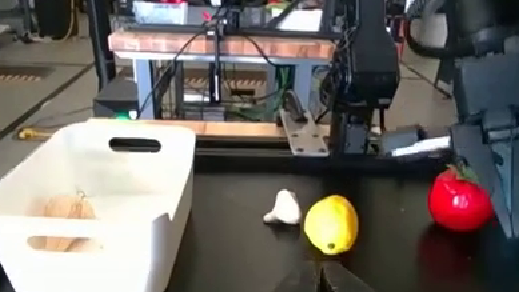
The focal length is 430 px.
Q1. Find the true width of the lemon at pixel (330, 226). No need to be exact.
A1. I'd put it at 5 cm.

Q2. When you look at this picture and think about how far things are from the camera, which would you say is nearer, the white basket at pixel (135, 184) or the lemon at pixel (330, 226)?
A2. It's the lemon.

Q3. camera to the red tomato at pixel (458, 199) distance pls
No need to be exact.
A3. Approximately 44 cm.

